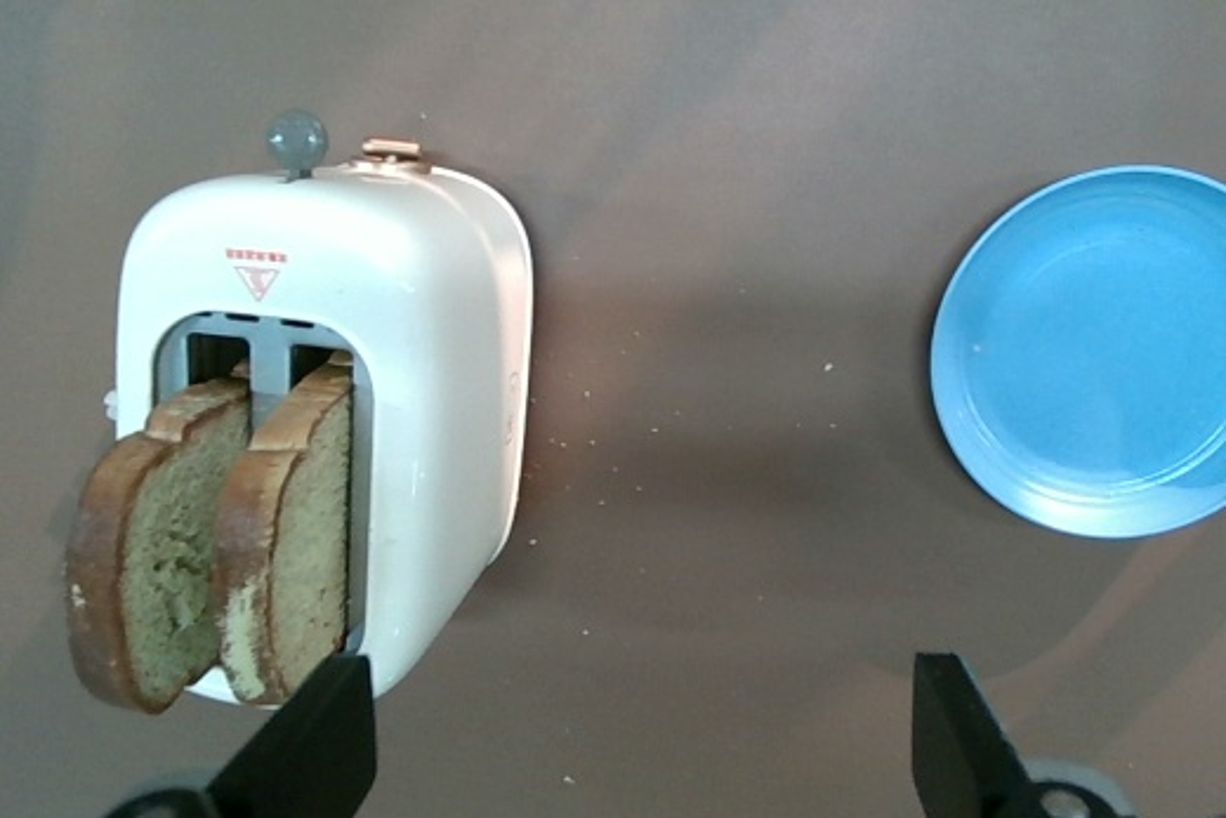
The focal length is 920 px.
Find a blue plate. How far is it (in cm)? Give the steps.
Location: (1125, 361)
Opposite edges: (1126, 168), (1126, 536)
Span in pixels = 536 − 168 = 368 px
Physical span ≈ 19.9 cm
Distance = focal length × physical span ÷ span in pixels = 920 × 19.9 ÷ 368 = 49.8 cm
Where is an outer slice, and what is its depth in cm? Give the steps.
Location: (140, 541)
Opposite edges: (126, 705), (171, 400)
Span in pixels = √((171 − 126)² + (705 − 400)²) = 308 px
Physical span ≈ 10.5 cm
Distance = focal length × physical span ÷ span in pixels = 920 × 10.5 ÷ 308 = 31.4 cm
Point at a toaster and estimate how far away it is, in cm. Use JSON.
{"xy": [385, 258], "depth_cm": 34.7}
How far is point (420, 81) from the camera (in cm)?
48.9
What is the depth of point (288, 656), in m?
0.318
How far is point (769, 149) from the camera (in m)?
0.487
